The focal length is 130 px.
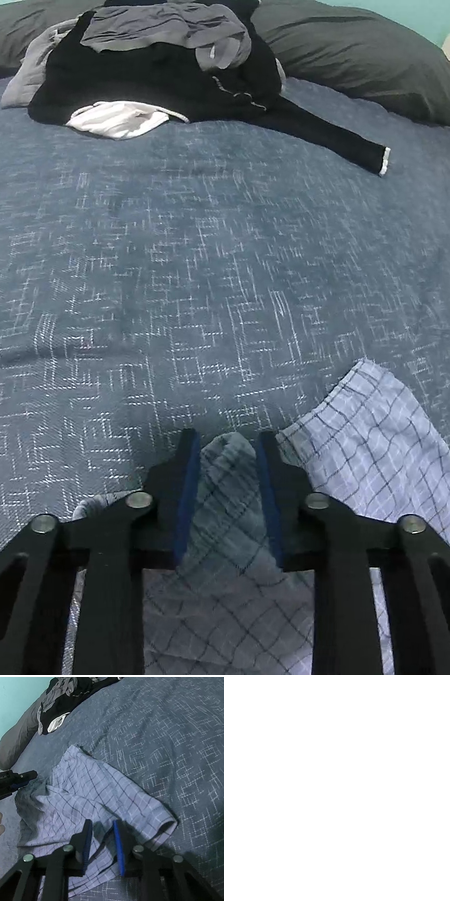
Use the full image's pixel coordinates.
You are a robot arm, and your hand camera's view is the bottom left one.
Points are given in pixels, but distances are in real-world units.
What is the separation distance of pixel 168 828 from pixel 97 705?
1.152ft

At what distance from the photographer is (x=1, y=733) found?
0.950 m

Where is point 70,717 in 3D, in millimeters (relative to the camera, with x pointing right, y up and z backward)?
(-152, 272, -426)

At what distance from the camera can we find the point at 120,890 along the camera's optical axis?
3.72 inches

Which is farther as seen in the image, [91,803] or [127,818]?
[91,803]

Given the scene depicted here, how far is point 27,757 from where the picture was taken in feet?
2.018

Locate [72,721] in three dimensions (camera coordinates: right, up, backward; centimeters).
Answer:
(-13.1, 22.9, -38.6)

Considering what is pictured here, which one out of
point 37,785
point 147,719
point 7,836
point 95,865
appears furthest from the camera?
point 7,836

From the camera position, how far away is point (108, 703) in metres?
0.272

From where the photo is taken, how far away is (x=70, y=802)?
0.524 feet

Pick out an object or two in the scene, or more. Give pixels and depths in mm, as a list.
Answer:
- checked shorts (94, 793): 154 mm
- blue patterned bedspread (199, 750): 105 mm

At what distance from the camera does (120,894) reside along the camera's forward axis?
92 mm

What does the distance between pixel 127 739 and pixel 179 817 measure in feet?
0.417

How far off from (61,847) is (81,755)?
0.503 ft

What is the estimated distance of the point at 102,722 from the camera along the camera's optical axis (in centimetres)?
23.1

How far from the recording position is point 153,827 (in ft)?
0.331

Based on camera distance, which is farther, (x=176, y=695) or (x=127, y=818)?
(x=176, y=695)

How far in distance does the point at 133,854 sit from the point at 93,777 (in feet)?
0.376
